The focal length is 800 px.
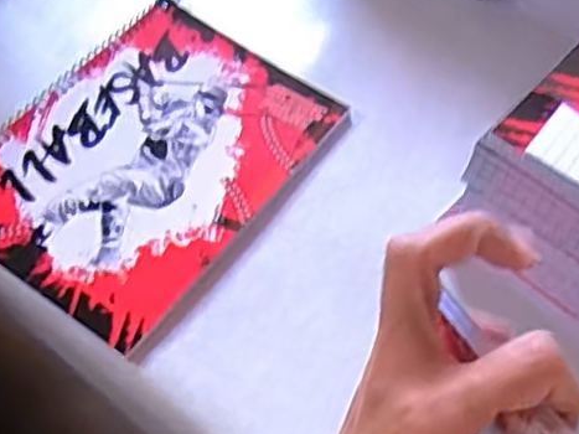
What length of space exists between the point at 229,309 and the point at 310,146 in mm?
110

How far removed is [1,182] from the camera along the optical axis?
445 millimetres

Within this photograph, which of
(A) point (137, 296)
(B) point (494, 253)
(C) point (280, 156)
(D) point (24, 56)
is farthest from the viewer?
(D) point (24, 56)

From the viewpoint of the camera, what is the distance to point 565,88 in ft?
1.208

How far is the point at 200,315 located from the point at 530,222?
0.562 feet

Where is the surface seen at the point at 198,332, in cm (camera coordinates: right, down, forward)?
(-4.6, 5.9, 40.9)

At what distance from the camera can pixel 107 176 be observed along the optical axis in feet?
1.475

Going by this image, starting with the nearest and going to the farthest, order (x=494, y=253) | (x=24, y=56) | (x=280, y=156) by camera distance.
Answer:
(x=494, y=253) → (x=280, y=156) → (x=24, y=56)

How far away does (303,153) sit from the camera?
1.521 feet

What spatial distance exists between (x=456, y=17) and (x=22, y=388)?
869 millimetres

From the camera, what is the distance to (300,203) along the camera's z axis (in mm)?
448

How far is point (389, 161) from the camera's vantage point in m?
0.465

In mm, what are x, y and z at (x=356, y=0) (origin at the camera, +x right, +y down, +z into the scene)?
(47, -150, 552)

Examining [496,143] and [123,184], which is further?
[123,184]

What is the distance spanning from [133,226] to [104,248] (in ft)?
0.063

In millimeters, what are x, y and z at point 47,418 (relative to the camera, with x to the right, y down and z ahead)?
(-344, 287, 1162)

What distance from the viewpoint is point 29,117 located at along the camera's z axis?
18.46 inches

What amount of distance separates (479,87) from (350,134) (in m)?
0.093

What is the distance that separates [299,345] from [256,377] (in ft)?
0.091

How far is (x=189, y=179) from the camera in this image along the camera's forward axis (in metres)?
0.452

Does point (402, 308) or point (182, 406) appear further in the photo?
point (182, 406)

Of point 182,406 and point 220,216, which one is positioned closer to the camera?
point 182,406

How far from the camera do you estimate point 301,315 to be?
0.420 metres
